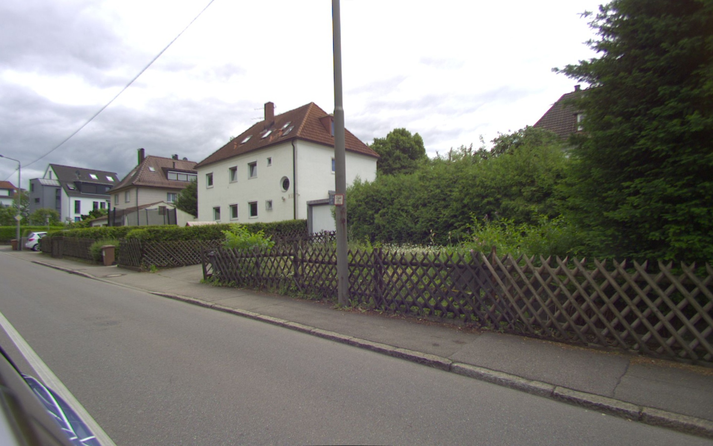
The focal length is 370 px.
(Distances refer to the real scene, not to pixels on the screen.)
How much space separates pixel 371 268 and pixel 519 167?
16.7 ft

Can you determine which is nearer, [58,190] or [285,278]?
[285,278]

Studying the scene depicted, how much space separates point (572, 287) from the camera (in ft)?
15.5

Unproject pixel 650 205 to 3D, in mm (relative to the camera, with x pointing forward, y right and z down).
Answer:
(4122, 3328, -178)

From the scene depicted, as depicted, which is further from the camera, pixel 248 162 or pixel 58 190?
pixel 58 190

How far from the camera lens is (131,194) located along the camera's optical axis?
42.7 m

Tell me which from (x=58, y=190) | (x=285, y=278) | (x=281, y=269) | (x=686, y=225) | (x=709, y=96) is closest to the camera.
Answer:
(x=709, y=96)

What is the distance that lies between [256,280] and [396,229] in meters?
4.28

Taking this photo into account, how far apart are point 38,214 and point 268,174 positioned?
50062mm

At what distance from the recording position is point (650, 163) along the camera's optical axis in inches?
181

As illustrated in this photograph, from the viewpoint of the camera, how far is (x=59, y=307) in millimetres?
7714

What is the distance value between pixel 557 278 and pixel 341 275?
349 centimetres

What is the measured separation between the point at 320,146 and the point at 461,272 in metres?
20.8

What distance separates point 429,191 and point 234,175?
21.6m

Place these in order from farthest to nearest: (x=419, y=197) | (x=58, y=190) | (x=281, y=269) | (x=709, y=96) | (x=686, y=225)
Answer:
(x=58, y=190) → (x=419, y=197) → (x=281, y=269) → (x=686, y=225) → (x=709, y=96)

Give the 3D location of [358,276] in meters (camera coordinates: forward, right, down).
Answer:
(7.63, 0.16, 1.09)

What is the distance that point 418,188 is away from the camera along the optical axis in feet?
36.7

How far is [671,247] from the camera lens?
4.20 m

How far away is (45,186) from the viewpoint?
210ft

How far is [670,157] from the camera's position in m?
4.42

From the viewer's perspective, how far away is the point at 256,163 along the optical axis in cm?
2652

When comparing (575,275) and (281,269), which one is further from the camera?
(281,269)

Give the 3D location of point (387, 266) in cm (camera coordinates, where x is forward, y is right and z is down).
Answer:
(641, 63, 75)
